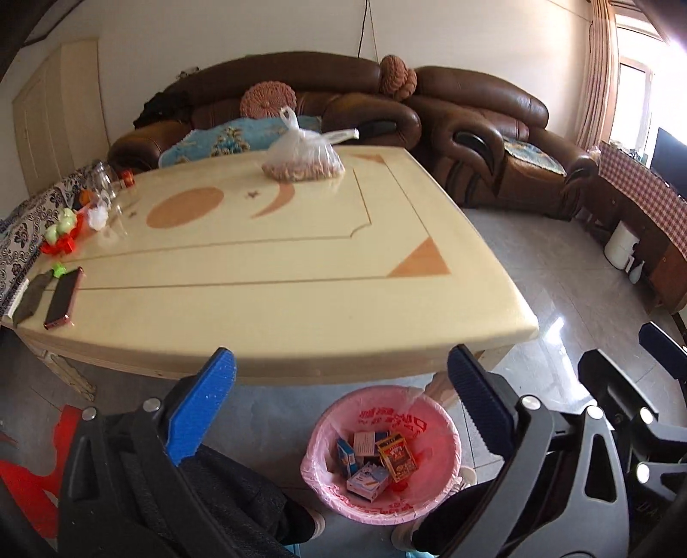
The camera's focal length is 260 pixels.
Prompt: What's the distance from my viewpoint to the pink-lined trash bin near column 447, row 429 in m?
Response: 0.39

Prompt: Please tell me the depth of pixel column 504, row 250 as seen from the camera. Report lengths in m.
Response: 1.24

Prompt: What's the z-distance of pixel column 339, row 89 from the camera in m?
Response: 1.50

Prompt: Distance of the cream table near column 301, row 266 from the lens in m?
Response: 0.39

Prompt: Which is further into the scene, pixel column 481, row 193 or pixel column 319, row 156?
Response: pixel column 481, row 193

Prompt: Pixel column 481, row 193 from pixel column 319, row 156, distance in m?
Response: 1.27

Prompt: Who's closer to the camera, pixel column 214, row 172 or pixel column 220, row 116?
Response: pixel column 214, row 172

